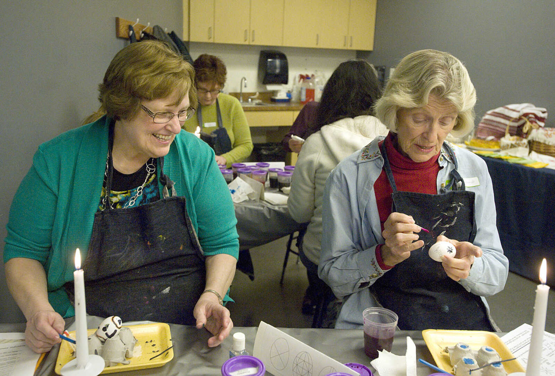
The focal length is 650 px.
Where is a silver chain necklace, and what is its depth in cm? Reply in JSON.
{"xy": [138, 189], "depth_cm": 176.9}
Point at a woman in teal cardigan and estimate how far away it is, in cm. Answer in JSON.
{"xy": [126, 211], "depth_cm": 170.0}
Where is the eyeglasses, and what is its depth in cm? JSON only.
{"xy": [169, 115], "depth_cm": 171.1}
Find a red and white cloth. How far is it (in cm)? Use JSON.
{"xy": [510, 119], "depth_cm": 376.7}
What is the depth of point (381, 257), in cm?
175.5
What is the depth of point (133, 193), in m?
1.759
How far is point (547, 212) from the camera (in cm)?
324.9
